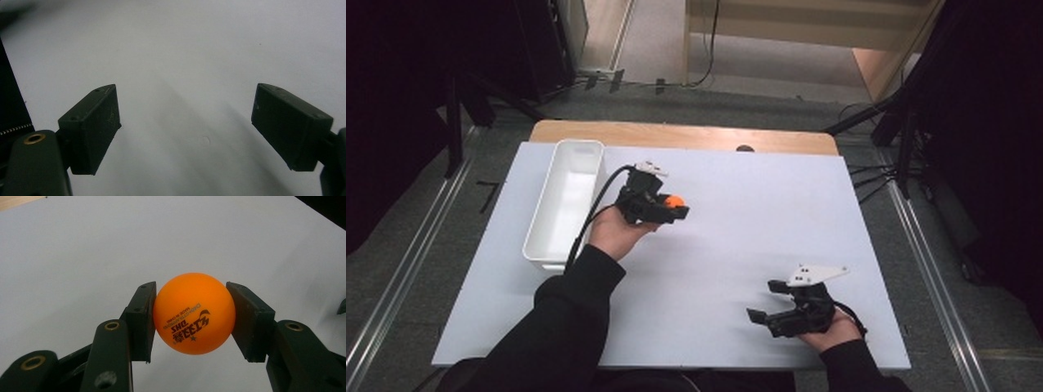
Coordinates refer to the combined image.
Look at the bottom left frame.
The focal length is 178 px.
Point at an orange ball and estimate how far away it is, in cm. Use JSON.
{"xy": [194, 313], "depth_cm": 7.9}
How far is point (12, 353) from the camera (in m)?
0.149
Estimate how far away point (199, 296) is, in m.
0.081
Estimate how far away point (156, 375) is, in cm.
16.4
